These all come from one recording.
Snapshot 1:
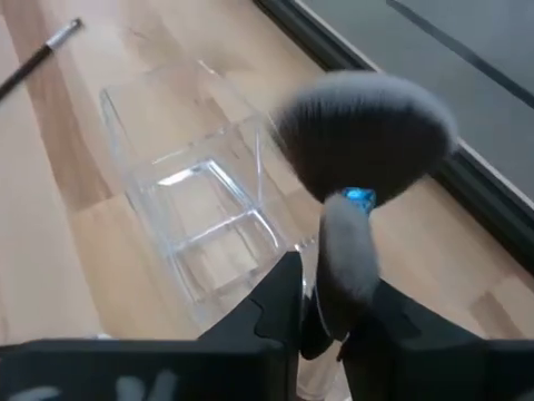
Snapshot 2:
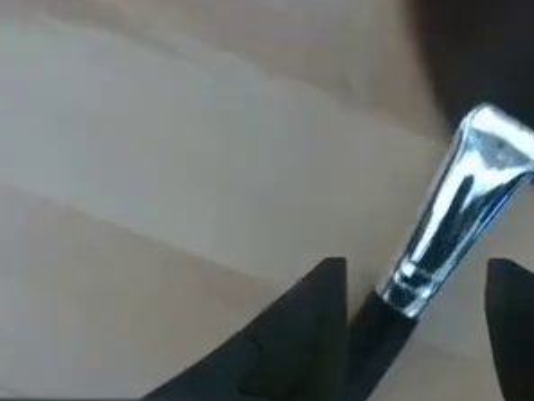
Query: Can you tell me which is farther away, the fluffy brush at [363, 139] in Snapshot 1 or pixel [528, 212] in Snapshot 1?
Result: Looks like pixel [528, 212] in Snapshot 1.
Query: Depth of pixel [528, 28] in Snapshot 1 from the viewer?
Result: It's 179.7 cm away.
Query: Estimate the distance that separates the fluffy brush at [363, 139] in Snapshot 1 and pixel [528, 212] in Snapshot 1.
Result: It's about 18.4 cm.
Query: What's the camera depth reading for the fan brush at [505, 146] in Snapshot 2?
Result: 11.7 cm.
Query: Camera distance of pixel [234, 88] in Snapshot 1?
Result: 30.0 cm from the camera.
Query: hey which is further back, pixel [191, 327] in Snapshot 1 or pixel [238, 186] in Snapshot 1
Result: pixel [238, 186] in Snapshot 1
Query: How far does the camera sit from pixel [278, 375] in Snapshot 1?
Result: 4.9 cm.
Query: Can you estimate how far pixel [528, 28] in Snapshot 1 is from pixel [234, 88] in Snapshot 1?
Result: Somewhere around 217.8 cm.
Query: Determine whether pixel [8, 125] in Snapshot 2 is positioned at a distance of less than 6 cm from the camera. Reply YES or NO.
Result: NO.
